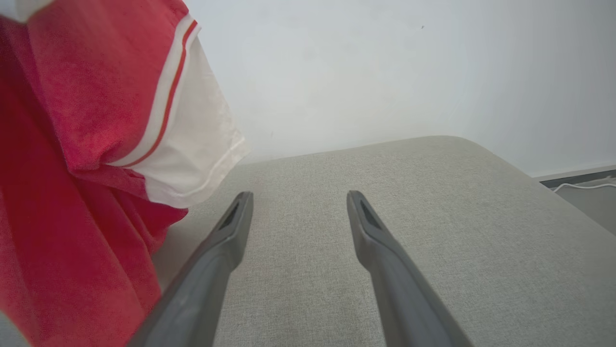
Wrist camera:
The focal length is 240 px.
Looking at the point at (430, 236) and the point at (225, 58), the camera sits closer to the point at (430, 236).
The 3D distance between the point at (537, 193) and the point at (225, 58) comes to 61.2 centimetres.
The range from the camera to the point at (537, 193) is 32.2 centimetres.
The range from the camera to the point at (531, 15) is 50.6 centimetres.
